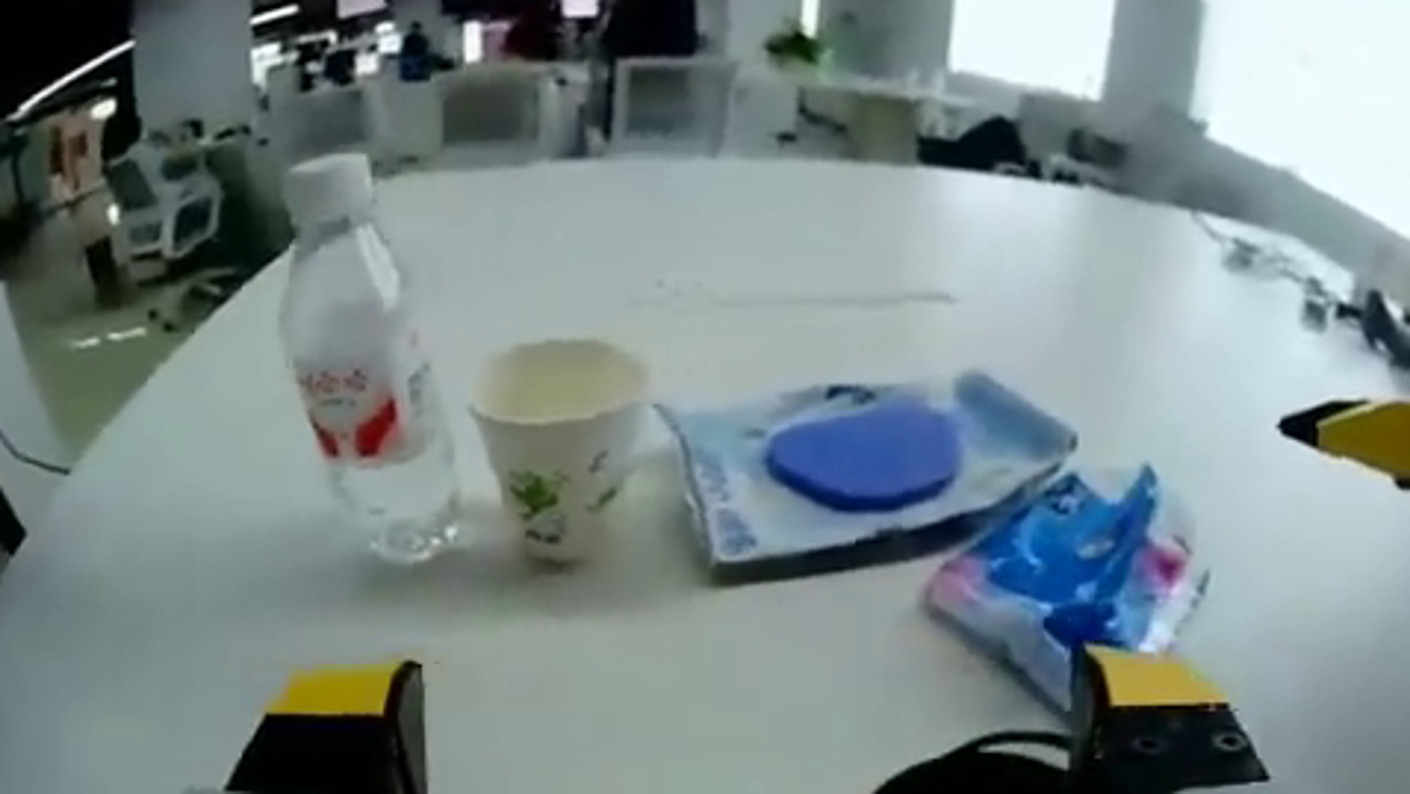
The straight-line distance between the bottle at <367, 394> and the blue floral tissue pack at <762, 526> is 17.6 cm.
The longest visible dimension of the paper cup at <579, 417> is 9.5 cm.
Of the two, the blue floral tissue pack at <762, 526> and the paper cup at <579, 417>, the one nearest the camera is the paper cup.
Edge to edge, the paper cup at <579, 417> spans 5.6 cm.
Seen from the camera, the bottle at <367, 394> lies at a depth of 20.4 cm.
